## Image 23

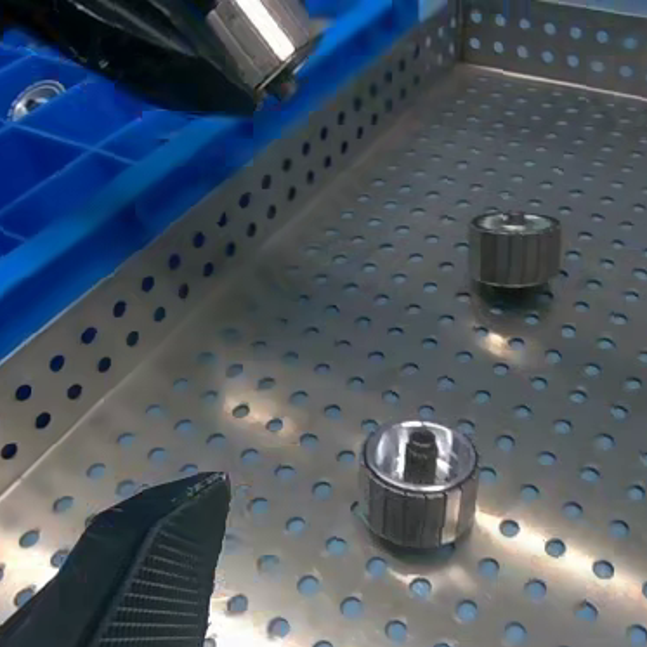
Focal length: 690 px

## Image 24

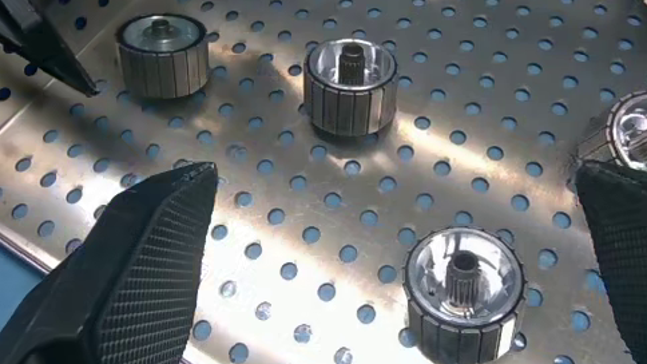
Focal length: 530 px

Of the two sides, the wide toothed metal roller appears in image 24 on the left.
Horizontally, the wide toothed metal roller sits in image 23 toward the right.
